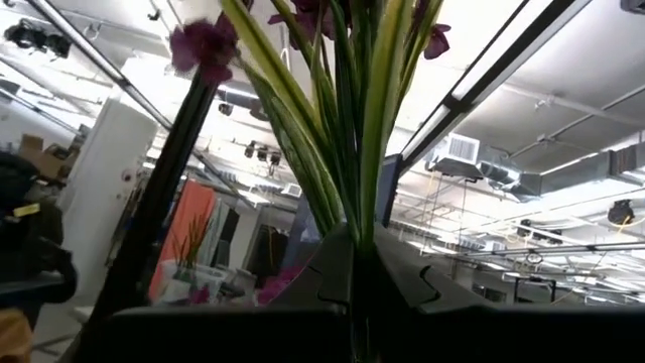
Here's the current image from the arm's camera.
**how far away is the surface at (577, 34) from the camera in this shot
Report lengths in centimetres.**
224.4 centimetres.

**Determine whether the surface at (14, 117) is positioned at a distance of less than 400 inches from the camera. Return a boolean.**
True

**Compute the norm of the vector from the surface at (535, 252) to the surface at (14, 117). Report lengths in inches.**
308.6 inches.

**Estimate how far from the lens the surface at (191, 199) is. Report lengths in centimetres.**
367.3 centimetres.

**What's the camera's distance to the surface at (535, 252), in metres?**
4.941 metres.

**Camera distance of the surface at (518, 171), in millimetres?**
3901 millimetres.

